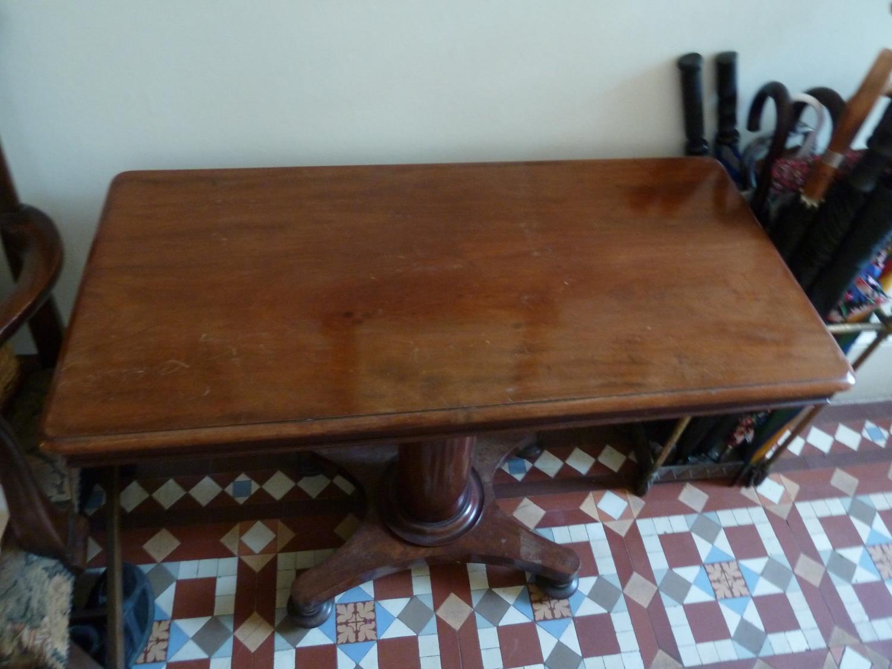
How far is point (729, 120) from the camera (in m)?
1.284
